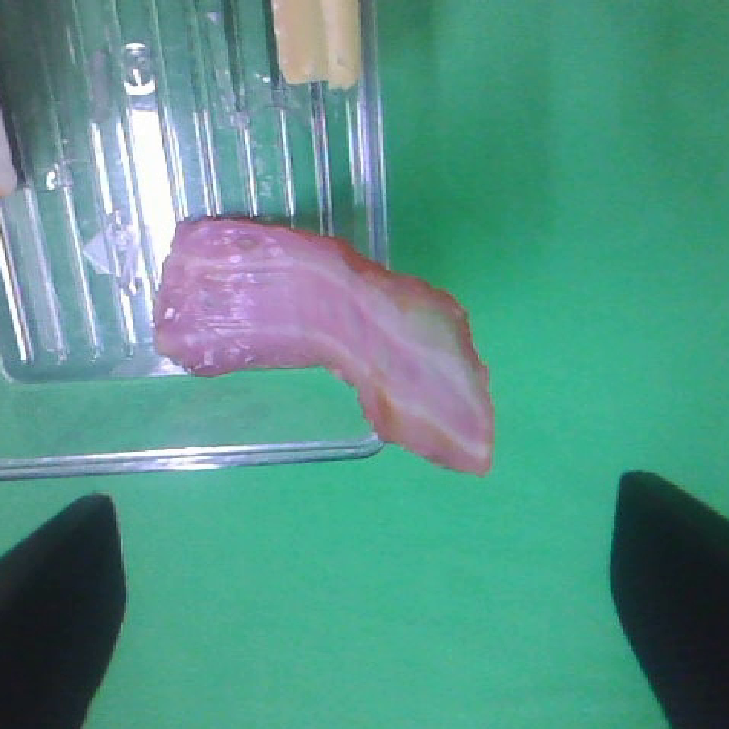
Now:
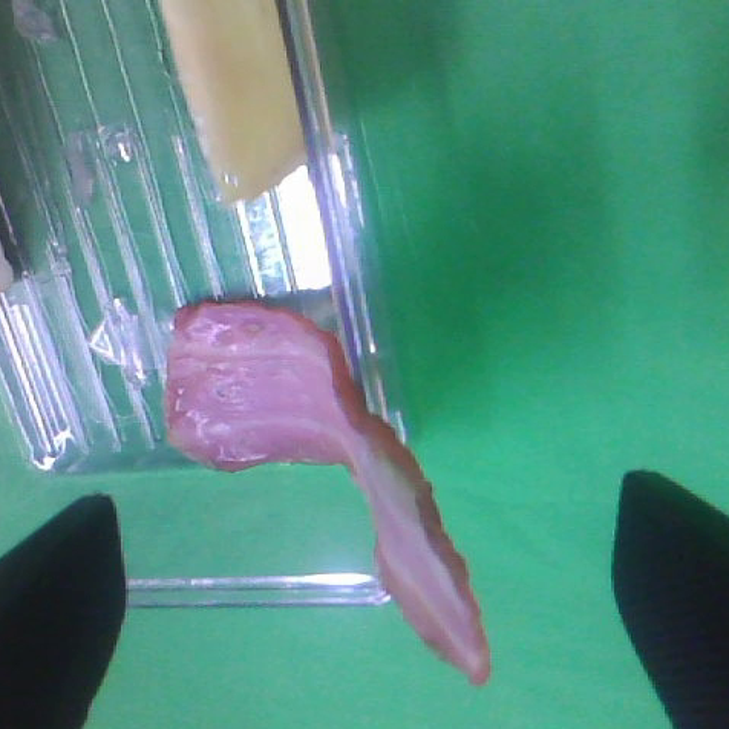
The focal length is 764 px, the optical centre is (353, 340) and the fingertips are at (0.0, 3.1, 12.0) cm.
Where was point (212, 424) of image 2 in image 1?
[198, 332]
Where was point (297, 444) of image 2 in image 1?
[278, 351]
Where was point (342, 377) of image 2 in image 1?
[365, 260]
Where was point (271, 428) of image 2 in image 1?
[256, 336]
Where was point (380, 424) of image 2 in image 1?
[412, 280]
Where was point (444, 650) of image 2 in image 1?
[449, 458]
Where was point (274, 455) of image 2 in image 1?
[253, 362]
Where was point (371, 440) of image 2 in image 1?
[399, 297]
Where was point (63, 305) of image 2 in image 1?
[60, 216]
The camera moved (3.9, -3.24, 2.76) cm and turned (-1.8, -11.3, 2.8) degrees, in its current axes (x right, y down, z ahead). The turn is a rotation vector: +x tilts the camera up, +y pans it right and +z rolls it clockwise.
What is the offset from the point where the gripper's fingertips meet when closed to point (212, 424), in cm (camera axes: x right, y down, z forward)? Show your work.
Same point in image 1: (198, 332)
Lens distortion: small
Corrected for the turn = (198, 332) rotated by (1.8, 11.3, -2.8) degrees = (350, 312)
Parallax in x = 350 − 212 = 138 px
Pixels from centre = 350 − 353 = -3 px
Depth = (focal length × move right − pixels from centre × move ahead) ÷ parallax = (764 × 3.9 − (-3) × 2.76) ÷ 138 = (2979.6 − (-8.28)) ÷ 138 = 2987.88 ÷ 138 = 21.7 cm
Right of the camera = (x − centre x) × depth ÷ focal length = (212 − 353) × 21.7 ÷ 764 = -4.0 cm
Down from the camera = (y − centre y) × depth ÷ focal length = (424 − 340) × 21.7 ÷ 764 = 2.4 cm
Offset = (right, down, depth) − fingertips = (-4.0, 2.4, 21.7) − (0.0, 3.1, 12.0) = (-4.0, -0.7, 9.7) cm
Between the fingers? no
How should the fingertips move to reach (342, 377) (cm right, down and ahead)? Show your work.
Same point in image 1: (365, 260)
Lens distortion: small
Corrected for the turn = (365, 260) rotated by (1.8, 11.3, -2.8) degrees = (514, 229)
Parallax in x = 514 − 342 = 172 px
Pixels from centre = 514 − 353 = 161 px
Depth = (focal length × move right − pixels from centre × move ahead) ÷ parallax = (764 × 3.9 − 161 × 2.76) ÷ 172 = (2979.6 − 444.36) ÷ 172 = 2535.24 ÷ 172 = 14.7 cm
Right of the camera = (x − centre x) × depth ÷ focal length = (342 − 353) × 14.7 ÷ 764 = -0.2 cm
Down from the camera = (y − centre y) × depth ÷ focal length = (377 − 340) × 14.7 ÷ 764 = 0.7 cm
Offset = (right, down, depth) − fingertips = (-0.2, 0.7, 14.7) − (0.0, 3.1, 12.0) = (-0.2, -2.4, 2.7) cm
Between the fingers? no
